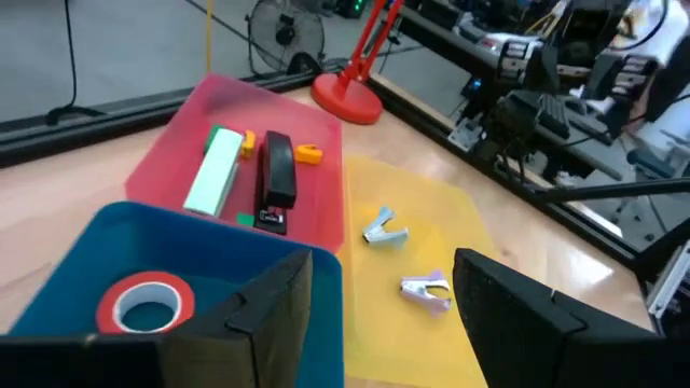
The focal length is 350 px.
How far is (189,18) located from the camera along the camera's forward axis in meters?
2.855

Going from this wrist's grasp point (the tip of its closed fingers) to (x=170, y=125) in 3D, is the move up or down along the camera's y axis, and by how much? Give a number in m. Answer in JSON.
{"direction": "up", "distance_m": 0.091}

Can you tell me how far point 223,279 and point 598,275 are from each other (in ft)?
2.031

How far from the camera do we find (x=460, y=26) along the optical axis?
3.429ft

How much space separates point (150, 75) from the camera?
2066 millimetres

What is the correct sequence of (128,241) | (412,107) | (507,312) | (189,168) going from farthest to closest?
(412,107) > (189,168) > (128,241) > (507,312)

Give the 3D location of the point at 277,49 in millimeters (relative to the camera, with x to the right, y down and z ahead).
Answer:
(-516, -1095, 2559)

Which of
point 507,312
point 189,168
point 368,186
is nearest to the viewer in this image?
point 507,312

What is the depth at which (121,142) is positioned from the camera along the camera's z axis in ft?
1.281

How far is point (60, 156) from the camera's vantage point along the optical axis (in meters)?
0.343

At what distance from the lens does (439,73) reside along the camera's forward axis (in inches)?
129.78

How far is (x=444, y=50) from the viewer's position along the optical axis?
1.004m

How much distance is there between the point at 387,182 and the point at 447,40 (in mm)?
707

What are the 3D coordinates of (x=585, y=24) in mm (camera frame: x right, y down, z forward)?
(304, -222, 441)

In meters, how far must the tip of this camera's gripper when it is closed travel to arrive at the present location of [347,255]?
0.273

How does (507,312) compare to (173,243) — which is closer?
(507,312)

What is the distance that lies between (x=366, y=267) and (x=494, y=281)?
1.055 ft

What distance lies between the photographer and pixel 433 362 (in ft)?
1.111

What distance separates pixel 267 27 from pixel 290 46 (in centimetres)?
22.0

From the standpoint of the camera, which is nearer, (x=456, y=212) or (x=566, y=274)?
(x=456, y=212)

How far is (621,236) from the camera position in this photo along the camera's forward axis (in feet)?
2.349

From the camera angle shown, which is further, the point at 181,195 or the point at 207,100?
the point at 207,100

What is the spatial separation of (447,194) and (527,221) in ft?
0.843

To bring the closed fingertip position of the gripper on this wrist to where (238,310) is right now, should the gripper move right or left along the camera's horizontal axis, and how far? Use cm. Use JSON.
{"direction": "left", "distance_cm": 3.1}

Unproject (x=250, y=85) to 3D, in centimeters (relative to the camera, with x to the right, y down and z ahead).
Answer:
(-12.9, -14.9, 46.1)

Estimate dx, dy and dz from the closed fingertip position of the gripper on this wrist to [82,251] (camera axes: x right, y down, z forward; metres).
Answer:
(-0.182, 0.016, 0.114)

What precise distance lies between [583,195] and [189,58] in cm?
249.8
